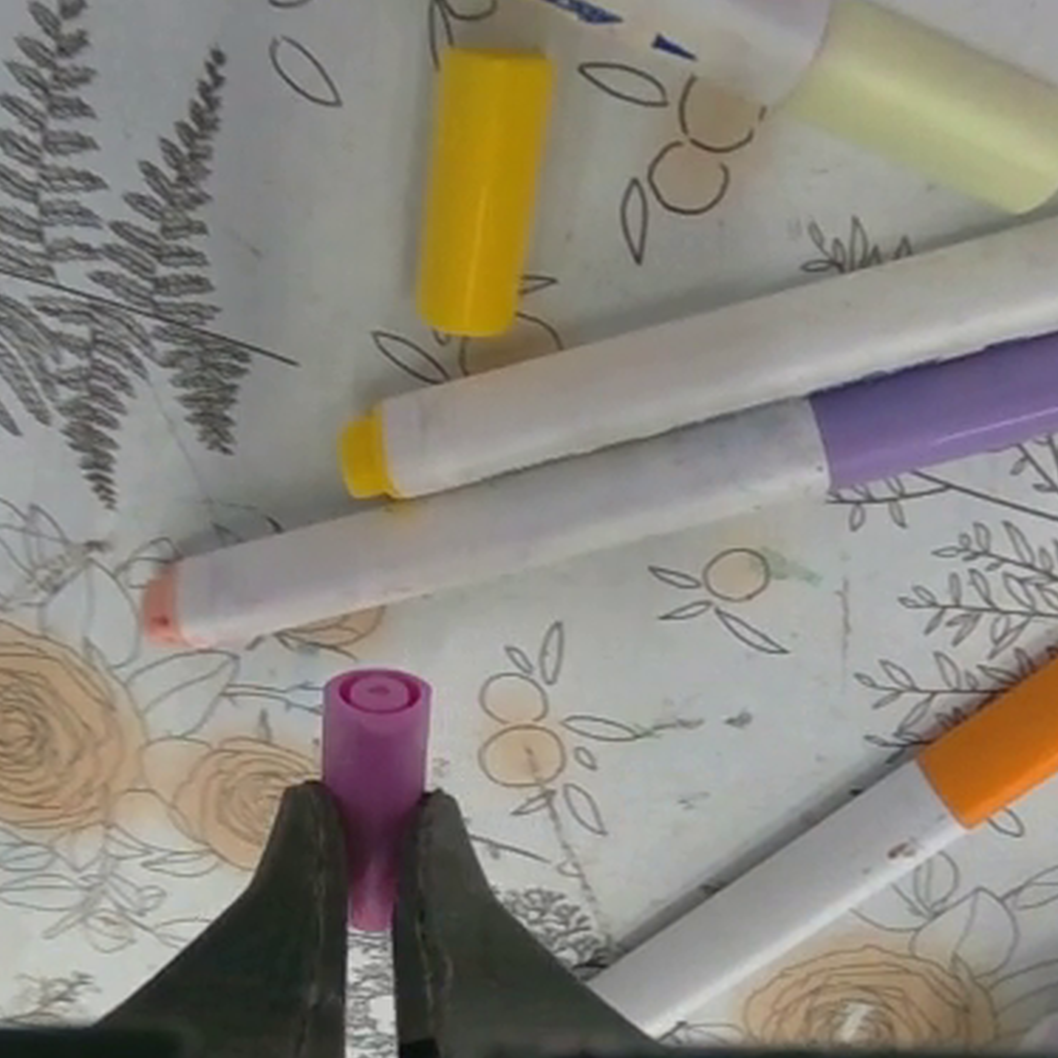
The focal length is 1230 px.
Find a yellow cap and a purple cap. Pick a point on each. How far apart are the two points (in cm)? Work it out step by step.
Yellow cap: pixel (496, 80), depth ≈ 13.3 cm
Purple cap: pixel (963, 405), depth ≈ 14.3 cm
Difference in the image plane ≈ 6.5 cm
Depth difference = 14.3 − 13.3 = 1.0 cm
Distance = √(difference in the image plane² + depth difference²) = √(6.5² + 1.0²) = 6.6 cm
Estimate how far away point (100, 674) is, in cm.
18.9
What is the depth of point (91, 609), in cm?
18.4
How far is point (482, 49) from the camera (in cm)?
13.9
